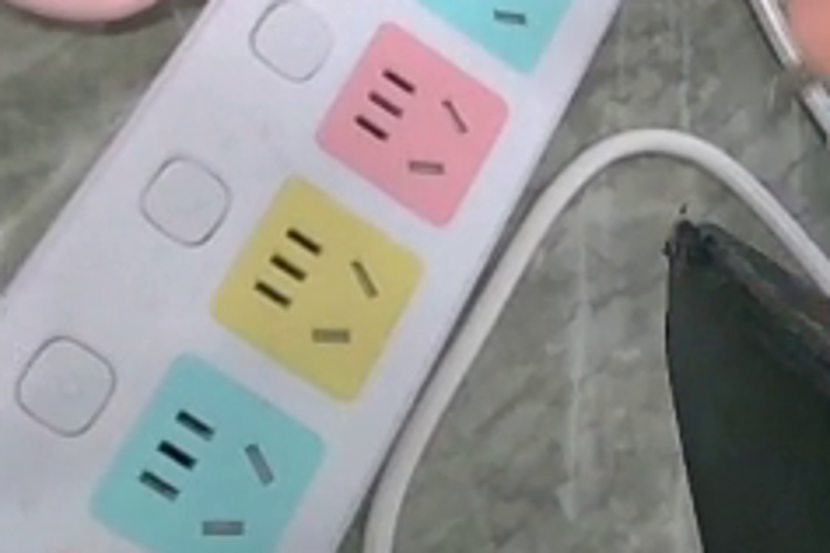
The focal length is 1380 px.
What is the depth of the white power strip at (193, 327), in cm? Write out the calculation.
Physical size: about 7.7 cm
Opposite edges: (40, 247), (394, 432)
Size in pixels = sqrt((394 - 40)^2 + (432 - 247)^2) = 399 px
Distance from the camera = focal length * physical size / size in pixels = 1380 * 7.7 / 399 = 26.6 cm
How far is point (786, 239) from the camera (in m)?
0.348
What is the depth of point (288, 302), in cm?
26.8
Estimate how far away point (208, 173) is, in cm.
27.0
